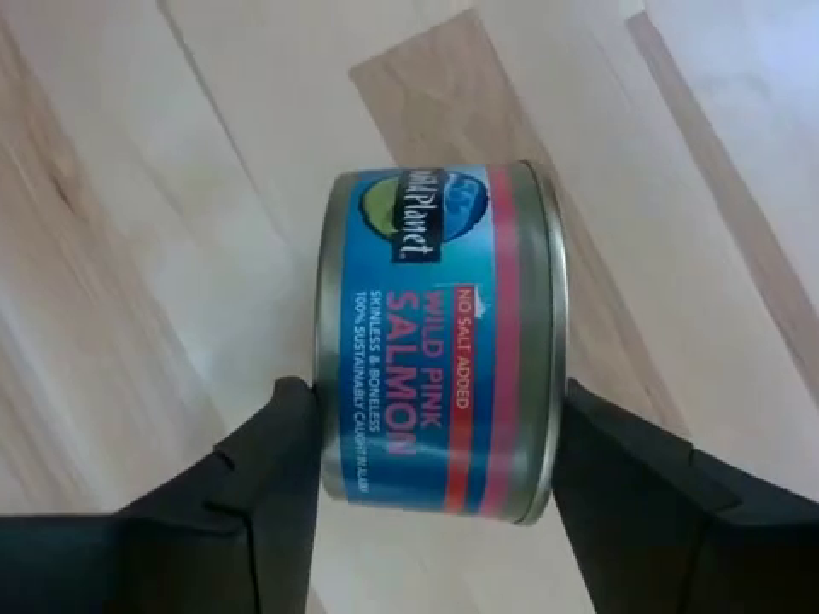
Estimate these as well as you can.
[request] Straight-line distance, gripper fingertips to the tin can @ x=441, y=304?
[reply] About 1.1in from the tin can @ x=441, y=304.
